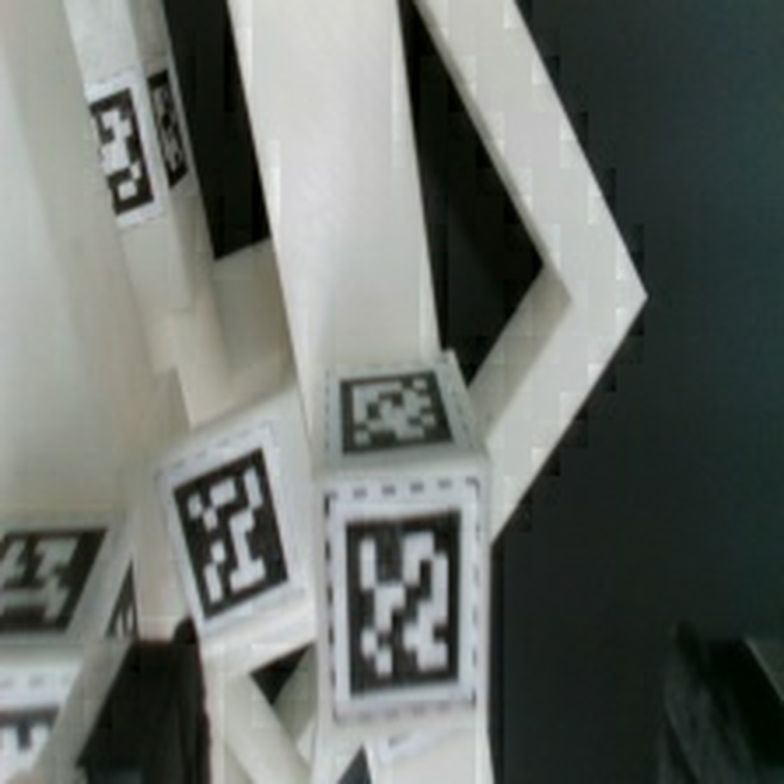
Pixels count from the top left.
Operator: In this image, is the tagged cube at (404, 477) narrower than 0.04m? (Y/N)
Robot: Y.
